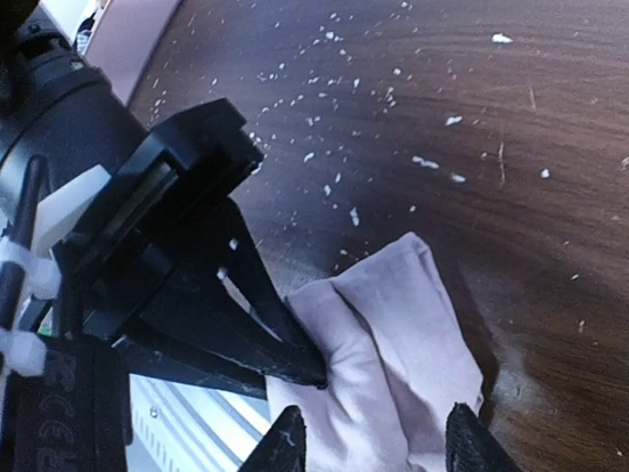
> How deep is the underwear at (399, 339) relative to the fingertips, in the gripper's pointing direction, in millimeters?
Around 48 mm.
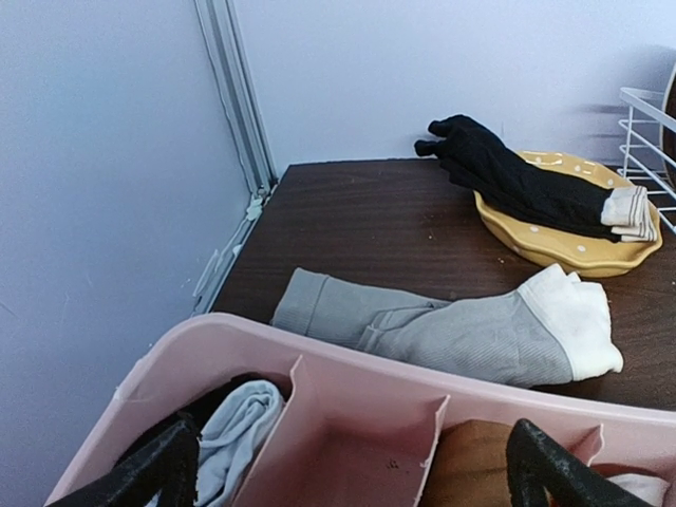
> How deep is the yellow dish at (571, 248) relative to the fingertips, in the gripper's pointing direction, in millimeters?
Around 176 mm.
